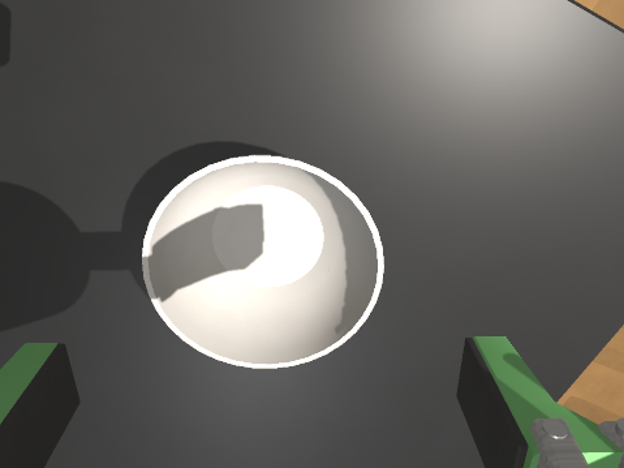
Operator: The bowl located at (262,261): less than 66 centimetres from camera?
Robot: yes
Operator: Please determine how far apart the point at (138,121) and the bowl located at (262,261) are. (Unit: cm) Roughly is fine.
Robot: roughly 10 centimetres
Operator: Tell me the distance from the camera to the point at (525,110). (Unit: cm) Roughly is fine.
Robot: roughly 26 centimetres
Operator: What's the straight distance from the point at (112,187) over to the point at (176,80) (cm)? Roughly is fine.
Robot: roughly 7 centimetres
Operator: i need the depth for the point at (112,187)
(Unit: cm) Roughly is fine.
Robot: roughly 27 centimetres
